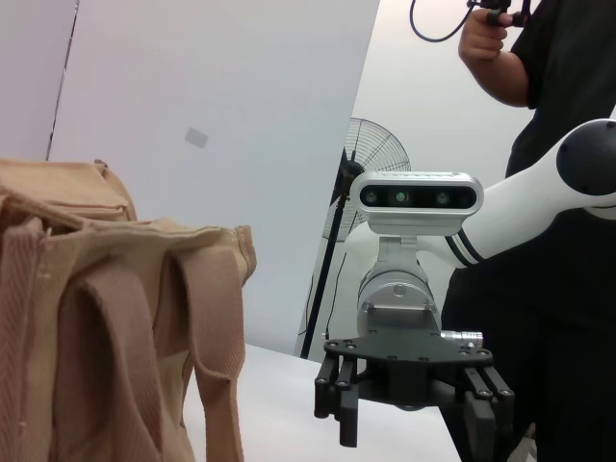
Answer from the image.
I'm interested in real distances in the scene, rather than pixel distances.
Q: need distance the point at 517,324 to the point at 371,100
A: Just about 1.375 meters.
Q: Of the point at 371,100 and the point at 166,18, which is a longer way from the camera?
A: I'd go with the point at 371,100.
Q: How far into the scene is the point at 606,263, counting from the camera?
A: The depth is 0.786 meters.
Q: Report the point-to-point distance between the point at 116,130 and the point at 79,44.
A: Roughly 0.129 meters in a straight line.
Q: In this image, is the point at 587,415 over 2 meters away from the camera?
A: Nope
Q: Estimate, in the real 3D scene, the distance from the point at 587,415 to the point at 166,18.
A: 0.801 meters or so.
